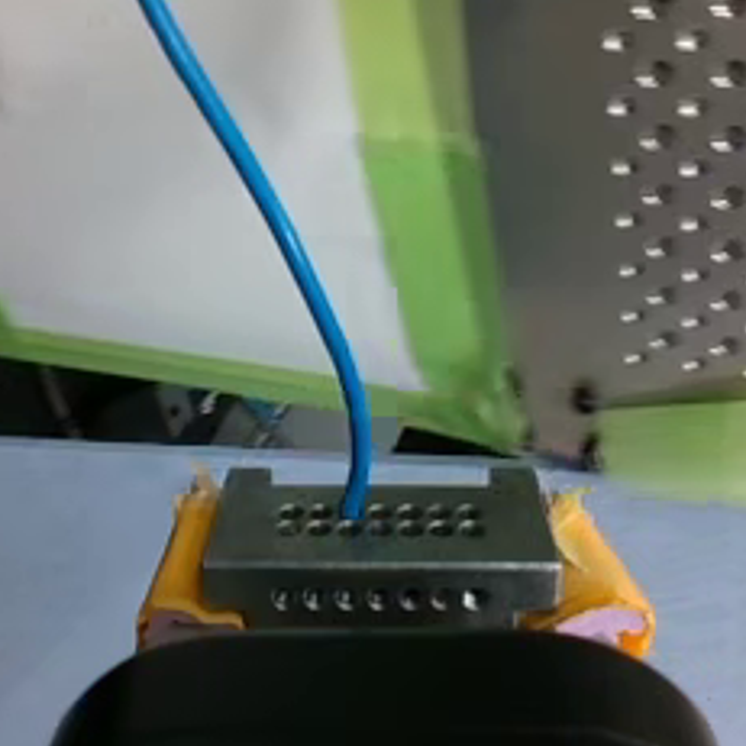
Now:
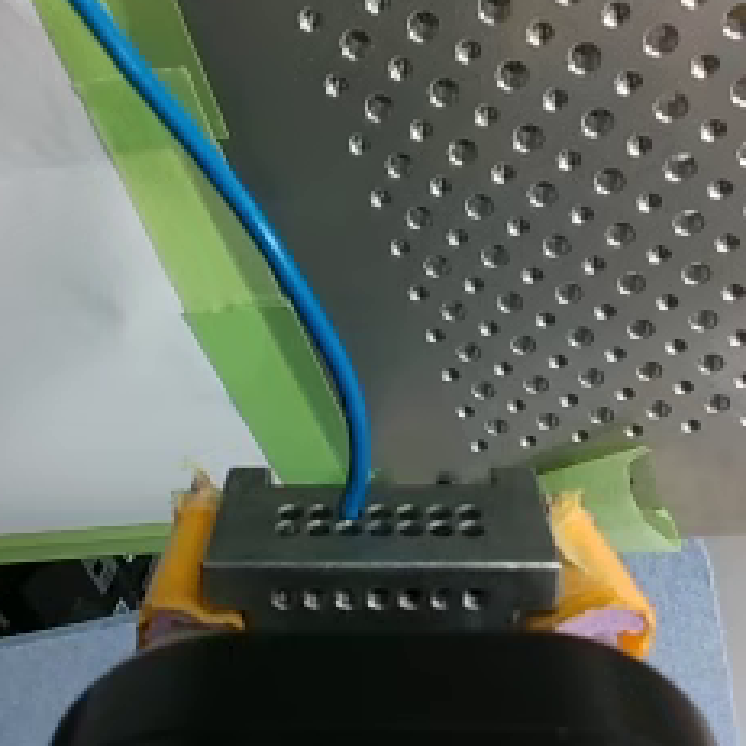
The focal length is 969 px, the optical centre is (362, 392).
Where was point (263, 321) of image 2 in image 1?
[442, 169]
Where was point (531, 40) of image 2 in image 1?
out of view
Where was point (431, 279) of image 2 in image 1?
[647, 152]
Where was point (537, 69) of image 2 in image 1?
out of view
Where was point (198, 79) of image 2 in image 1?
out of view
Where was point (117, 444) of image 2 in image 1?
[246, 270]
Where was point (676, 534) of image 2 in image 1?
out of view
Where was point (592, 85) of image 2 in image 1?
out of view
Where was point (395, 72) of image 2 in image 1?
out of view
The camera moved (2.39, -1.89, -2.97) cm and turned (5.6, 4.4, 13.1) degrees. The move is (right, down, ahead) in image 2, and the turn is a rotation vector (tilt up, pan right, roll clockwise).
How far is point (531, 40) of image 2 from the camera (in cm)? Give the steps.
Match in image 1: out of view, so can't triangulate
Depth: about 26.8 cm
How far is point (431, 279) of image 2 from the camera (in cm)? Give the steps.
Match in image 1: (647, 152)
Lens distortion: small
Corrected for the turn = (647, 152) rotated by (-5.6, -4.4, -13.1) degrees = (515, 206)
Disparity in x = 515 - 431 = 84 px
Pixels from centre = 515 - 362 = 153 px
Depth = (focal length * move right - pixels from centre * move ahead) / disparity = (969 * 2.39 - 153 * (-2.97)) / 84 = (2315.91 - (-454.41)) / 84 = 2770.32 / 84 = 33.0 cm
